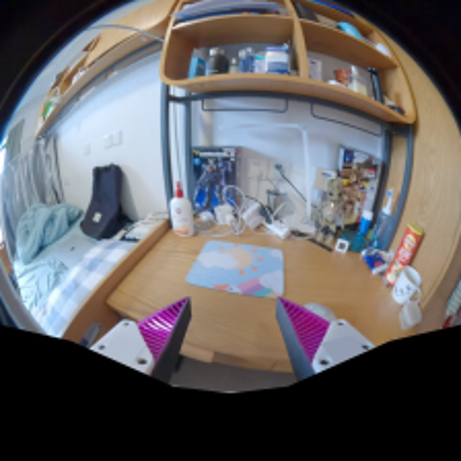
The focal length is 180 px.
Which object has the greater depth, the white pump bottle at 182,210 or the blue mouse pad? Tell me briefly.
The white pump bottle, by depth.
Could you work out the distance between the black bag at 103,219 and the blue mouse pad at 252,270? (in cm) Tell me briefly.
Just about 93.2 centimetres.
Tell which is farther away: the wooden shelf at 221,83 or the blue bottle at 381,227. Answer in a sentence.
The blue bottle is the more distant one.
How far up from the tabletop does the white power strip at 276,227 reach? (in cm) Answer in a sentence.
It's 4.7 centimetres tall.
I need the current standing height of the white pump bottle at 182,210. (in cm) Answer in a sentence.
I'd say 18.6 centimetres.
